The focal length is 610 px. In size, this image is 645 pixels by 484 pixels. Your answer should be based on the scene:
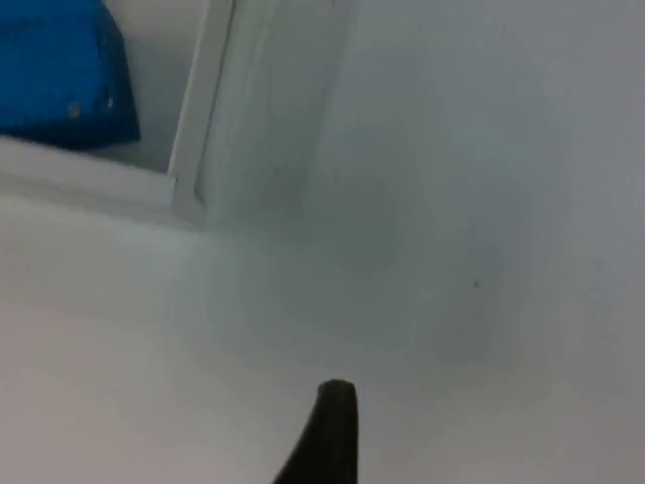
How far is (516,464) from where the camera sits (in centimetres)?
29.4

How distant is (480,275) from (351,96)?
11.5 cm

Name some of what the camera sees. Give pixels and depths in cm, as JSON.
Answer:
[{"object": "blue block", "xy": [63, 76], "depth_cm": 25.0}]

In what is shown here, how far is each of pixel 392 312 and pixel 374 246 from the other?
0.113ft

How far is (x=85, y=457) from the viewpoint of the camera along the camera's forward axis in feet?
0.927

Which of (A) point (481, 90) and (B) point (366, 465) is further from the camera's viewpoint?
(A) point (481, 90)

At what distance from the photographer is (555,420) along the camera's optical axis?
0.981ft

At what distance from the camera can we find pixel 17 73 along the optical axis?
0.249 metres

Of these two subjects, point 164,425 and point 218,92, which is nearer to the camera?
point 164,425

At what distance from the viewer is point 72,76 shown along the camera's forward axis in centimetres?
25.1

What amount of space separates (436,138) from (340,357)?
0.411 feet

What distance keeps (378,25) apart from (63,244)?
199mm

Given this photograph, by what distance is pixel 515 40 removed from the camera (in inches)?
13.29

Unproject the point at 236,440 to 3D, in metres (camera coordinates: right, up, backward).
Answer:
(-0.040, -0.084, -0.288)

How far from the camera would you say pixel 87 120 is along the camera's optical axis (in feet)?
0.839

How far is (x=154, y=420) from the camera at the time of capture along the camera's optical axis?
0.288 meters

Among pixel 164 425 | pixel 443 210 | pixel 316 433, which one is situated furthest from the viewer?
pixel 443 210

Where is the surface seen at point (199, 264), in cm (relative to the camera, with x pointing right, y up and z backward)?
(-6.0, -0.2, -30.3)
